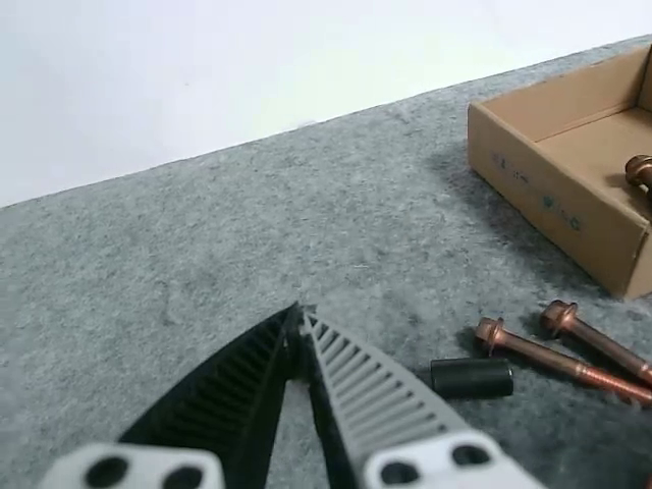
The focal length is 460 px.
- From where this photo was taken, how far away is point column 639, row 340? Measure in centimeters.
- Somewhere near 21.1 centimeters.
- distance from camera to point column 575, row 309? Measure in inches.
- About 8.6 inches.
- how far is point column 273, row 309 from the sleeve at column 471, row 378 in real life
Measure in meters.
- The distance is about 0.122 meters.
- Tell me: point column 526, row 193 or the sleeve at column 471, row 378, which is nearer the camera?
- The closer one is the sleeve at column 471, row 378.
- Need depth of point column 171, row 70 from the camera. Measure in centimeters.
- Somewhere near 40.5 centimeters.
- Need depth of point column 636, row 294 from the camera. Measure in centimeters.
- Around 22.6 centimeters.
